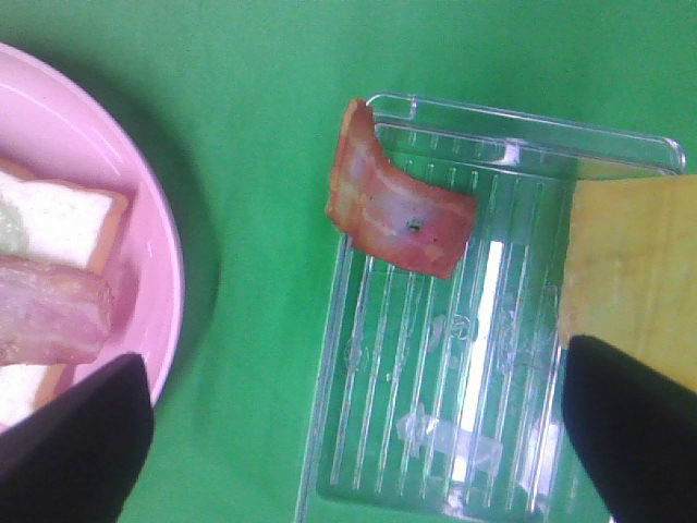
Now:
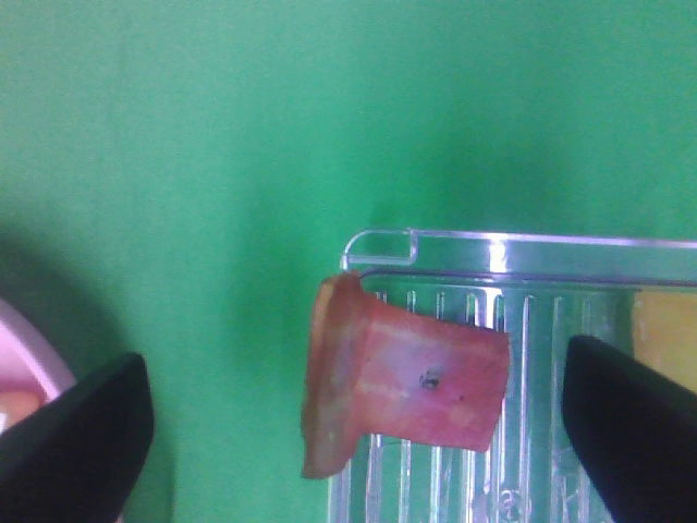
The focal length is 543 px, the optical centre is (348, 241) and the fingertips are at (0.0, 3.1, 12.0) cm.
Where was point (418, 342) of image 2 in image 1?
[409, 198]
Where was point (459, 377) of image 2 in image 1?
[435, 225]
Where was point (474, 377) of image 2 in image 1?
[446, 226]
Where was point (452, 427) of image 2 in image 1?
[425, 259]
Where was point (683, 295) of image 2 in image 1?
[613, 182]
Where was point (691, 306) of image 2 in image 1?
[616, 190]
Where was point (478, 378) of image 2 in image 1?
[449, 227]
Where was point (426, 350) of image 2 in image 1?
[414, 204]
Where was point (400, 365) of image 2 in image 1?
[393, 212]
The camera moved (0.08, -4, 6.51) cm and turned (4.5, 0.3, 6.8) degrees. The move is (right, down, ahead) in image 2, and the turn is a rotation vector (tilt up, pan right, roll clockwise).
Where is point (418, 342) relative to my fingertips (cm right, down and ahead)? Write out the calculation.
Match in image 1: (409, 198)
Lens distortion: small
Without the rotation = (409, 198) rotated by (-4.5, -0.3, -6.8) degrees = (403, 234)
Parallax in y = 234 - 342 = -108 px
Pixels from centre = 234 - 241 = -7 px
Depth = (focal length · move down - pixels from centre · move ahead) / parallax = (543 · (-4) - (-7) · 6.51) / (-108) = (-2172 - (-45.57)) / (-108) = -2126.43 / (-108) = 19.7 cm
Right of the camera = (x - centre x) · depth / focal length = (418 - 348) · 19.7 / 543 = 2.5 cm
Down from the camera = (y - centre y) · depth / focal length = (342 - 241) · 19.7 / 543 = 3.7 cm
From the fingertips = (right, down, depth) - fingertips = (2.5, 3.7, 19.7) - (0.0, 3.1, 12.0) = (2.5, 0.6, 7.7) cm
Between the fingers? no
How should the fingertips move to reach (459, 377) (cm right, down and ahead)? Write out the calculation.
Match in image 1: (435, 225)
Lens distortion: small
Without the rotation = (435, 225) rotated by (-4.5, -0.3, -6.8) degrees = (432, 258)
Parallax in y = 258 - 377 = -119 px
Pixels from centre = 258 - 241 = 17 px
Depth = (focal length · move down - pixels from centre · move ahead) / parallax = (543 · (-4) - 17 · 6.51) / (-119) = (-2172 - 110.67) / (-119) = -2282.67 / (-119) = 19.2 cm
Right of the camera = (x - centre x) · depth / focal length = (459 - 348) · 19.2 / 543 = 3.9 cm
Down from the camera = (y - centre y) · depth / focal length = (377 - 241) · 19.2 / 543 = 4.8 cm
From the fingertips = (right, down, depth) - fingertips = (3.9, 4.8, 19.2) - (0.0, 3.1, 12.0) = (3.9, 1.7, 7.2) cm
Between the fingers? no
